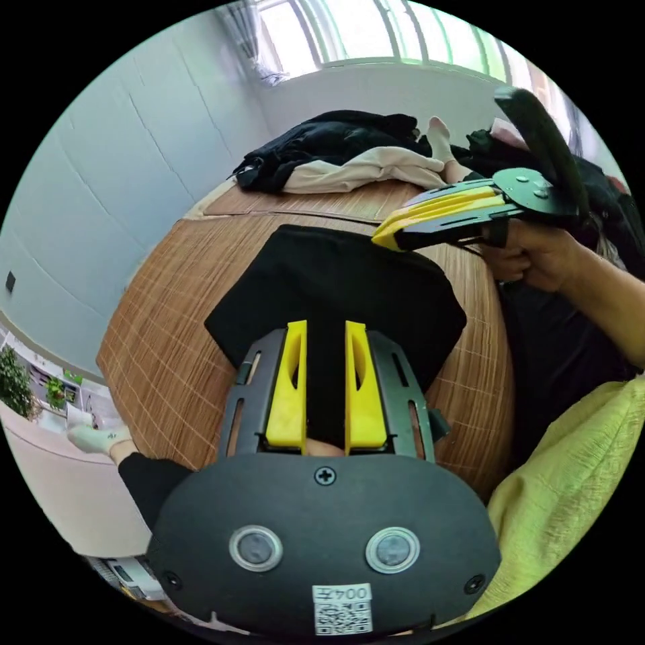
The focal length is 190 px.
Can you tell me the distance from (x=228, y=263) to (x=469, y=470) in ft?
2.221

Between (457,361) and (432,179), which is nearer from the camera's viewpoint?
(457,361)

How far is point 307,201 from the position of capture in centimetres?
50.6

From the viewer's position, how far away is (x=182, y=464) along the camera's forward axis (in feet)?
0.840

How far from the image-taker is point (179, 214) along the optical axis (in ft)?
3.468

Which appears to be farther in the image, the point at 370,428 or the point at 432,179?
the point at 432,179

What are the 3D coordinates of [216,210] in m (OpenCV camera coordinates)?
(-0.471, -0.505, 0.640)

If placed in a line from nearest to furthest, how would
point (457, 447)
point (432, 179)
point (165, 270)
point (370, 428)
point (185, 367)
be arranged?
point (370, 428) < point (457, 447) < point (185, 367) < point (432, 179) < point (165, 270)

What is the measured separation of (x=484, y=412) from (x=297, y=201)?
70.0 centimetres

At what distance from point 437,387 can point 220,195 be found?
3.635 feet

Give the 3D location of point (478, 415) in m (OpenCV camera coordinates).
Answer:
(0.236, 0.134, 0.218)

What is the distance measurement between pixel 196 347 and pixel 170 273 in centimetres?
38.6

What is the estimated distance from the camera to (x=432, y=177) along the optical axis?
41.7 cm

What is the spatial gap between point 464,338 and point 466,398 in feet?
0.321

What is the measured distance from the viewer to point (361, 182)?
48.4 centimetres

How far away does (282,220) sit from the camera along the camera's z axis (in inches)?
18.98

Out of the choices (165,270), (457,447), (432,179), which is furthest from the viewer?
(165,270)

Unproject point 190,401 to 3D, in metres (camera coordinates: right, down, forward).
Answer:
(-0.275, 0.148, 0.311)

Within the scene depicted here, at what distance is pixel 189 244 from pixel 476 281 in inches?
35.22

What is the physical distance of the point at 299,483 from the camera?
0.143 feet

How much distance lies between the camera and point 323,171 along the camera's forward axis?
0.471m

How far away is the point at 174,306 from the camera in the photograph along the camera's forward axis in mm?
441

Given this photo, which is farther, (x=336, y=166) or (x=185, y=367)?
(x=336, y=166)
